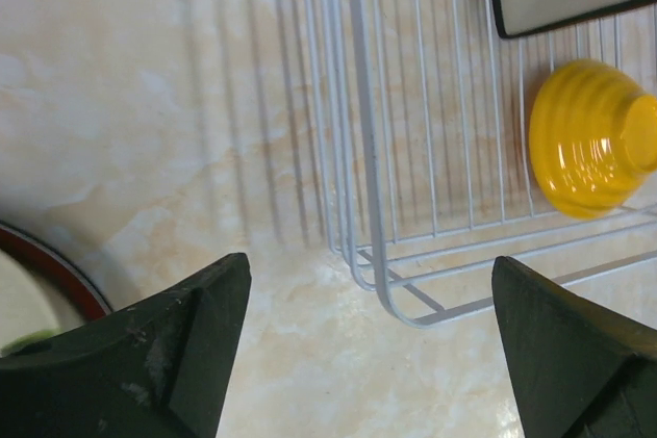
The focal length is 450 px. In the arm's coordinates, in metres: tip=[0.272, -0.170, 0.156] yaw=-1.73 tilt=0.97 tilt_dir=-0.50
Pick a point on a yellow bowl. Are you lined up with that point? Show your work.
Yellow bowl: pixel (601, 134)
Spot straight below the gripper: (267, 245)
Offset right in the picture ≈ 0.213 m
Offset up in the picture ≈ 0.075 m
Picture right, in the arm's axes = (cos(yaw), sin(yaw)) = (cos(-1.73), sin(-1.73)) = (-0.159, -0.987)
Picture up, in the arm's axes = (-sin(yaw), cos(yaw)) = (0.987, -0.159)
Move = offset right · picture right + offset up · picture up = 0.213 · (-0.159, -0.987) + 0.075 · (0.987, -0.159) = (0.040, -0.222) m
Goal = tip + move = (0.272, -0.170) + (0.040, -0.222) = (0.312, -0.392) m
Length of the move = √(0.040² + (-0.222)²) = 0.226 m
Lined up (within 0.02 m)? 0.226 ≥ 0.02, so no
